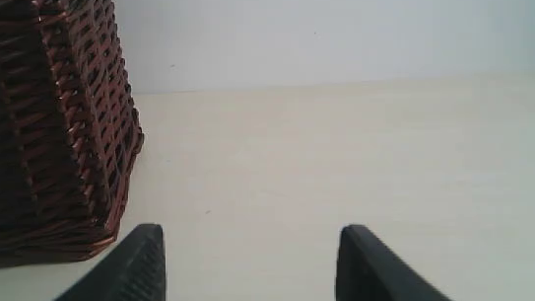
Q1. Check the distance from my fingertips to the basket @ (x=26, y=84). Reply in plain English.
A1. About 283mm from the basket @ (x=26, y=84).

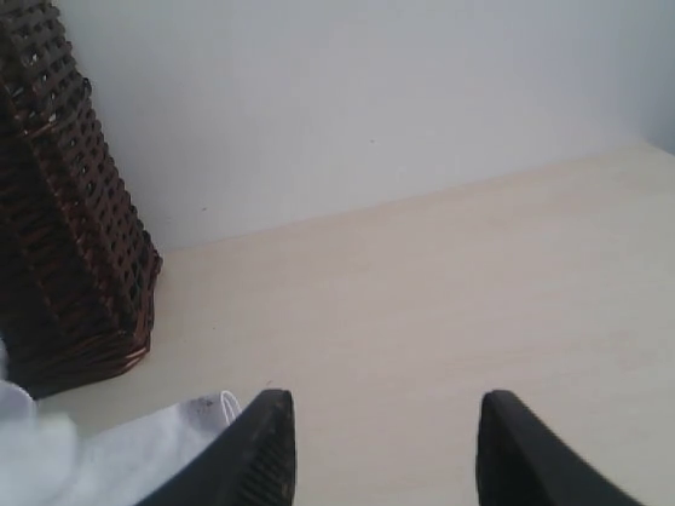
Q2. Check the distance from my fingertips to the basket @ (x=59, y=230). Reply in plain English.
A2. About 426mm from the basket @ (x=59, y=230).

